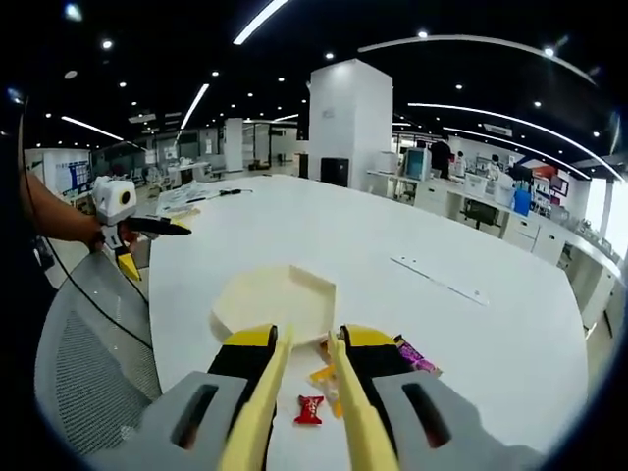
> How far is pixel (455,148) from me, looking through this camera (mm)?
4897
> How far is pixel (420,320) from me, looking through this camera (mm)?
322
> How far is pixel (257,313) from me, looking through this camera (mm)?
340
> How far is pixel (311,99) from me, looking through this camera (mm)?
3077
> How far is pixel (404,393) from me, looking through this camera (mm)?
48
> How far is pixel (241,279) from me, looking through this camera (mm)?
395
